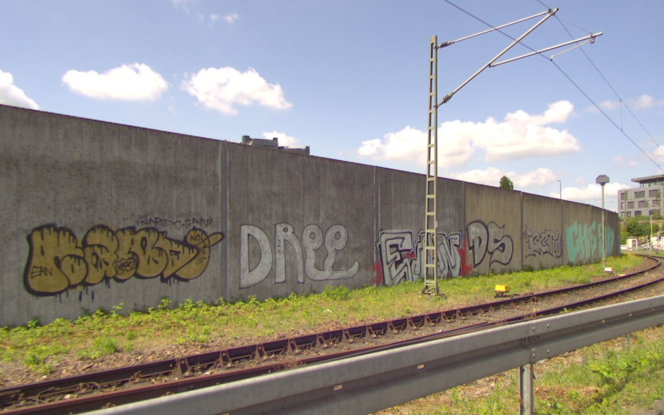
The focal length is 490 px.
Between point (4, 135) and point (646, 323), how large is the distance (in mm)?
12577

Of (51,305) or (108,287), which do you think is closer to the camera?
(51,305)

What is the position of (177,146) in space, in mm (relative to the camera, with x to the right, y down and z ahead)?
(-3659, -1391, 11698)

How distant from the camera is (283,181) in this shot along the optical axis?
1388cm

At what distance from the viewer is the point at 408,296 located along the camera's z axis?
1473 centimetres

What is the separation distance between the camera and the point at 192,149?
11.9 m

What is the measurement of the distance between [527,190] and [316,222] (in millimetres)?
14797

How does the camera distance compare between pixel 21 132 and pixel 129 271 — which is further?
pixel 129 271

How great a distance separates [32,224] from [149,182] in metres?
2.52

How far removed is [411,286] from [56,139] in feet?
37.0

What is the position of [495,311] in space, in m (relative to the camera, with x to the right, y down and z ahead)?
(3.97, 2.45, 11.98)

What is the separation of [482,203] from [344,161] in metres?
9.14

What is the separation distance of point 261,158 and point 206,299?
3.91 meters

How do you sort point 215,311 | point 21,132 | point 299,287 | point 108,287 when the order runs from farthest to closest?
point 299,287 > point 215,311 > point 108,287 > point 21,132

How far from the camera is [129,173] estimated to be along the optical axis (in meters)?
10.9

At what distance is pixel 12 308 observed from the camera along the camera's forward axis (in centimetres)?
910

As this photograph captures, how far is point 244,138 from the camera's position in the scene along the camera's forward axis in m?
13.2

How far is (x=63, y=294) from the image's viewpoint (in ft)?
32.0

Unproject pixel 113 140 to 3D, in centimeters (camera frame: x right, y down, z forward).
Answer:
(-472, -139, 1065)

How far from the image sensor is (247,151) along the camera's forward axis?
515 inches

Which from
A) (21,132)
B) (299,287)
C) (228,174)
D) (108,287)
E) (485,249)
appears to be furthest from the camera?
(485,249)

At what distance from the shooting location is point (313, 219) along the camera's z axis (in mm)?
14627

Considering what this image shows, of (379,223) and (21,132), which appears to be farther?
(379,223)
